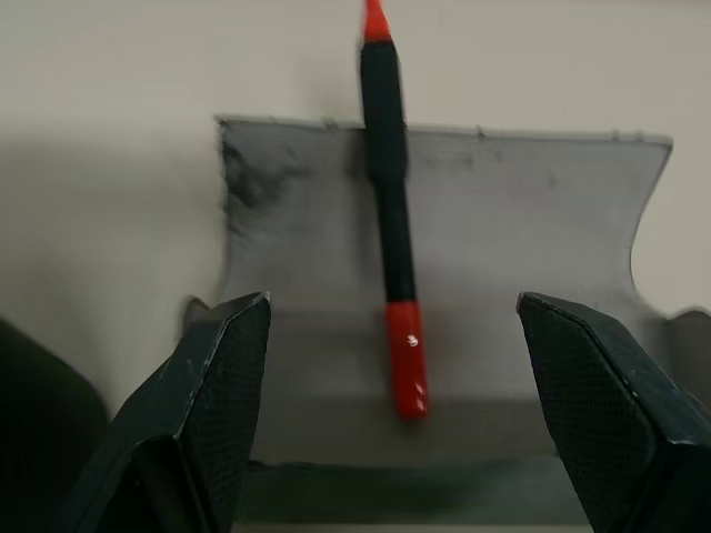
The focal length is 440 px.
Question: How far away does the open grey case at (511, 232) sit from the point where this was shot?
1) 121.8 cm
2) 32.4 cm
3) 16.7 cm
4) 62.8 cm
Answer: 3) 16.7 cm

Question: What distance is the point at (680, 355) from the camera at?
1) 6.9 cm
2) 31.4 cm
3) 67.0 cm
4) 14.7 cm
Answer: 4) 14.7 cm

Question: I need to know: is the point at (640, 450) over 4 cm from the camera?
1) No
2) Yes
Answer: 2) Yes

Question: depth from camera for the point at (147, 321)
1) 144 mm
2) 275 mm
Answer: 1) 144 mm

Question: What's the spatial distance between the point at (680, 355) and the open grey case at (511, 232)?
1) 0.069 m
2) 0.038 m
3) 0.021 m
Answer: 1) 0.069 m

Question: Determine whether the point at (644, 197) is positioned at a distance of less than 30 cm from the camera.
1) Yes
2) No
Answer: 1) Yes

